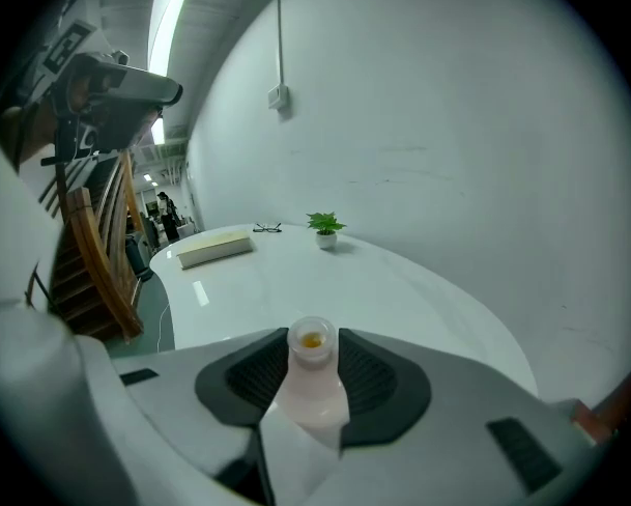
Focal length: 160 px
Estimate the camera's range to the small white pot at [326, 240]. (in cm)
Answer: 41.0 centimetres.
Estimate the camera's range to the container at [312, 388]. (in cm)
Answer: 13.1 centimetres.
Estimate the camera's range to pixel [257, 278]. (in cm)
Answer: 32.8 centimetres.
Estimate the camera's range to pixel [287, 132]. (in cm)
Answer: 54.8 centimetres.
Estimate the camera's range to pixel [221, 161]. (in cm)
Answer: 113.8 centimetres.
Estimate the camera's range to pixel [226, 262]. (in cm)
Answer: 39.8 centimetres.
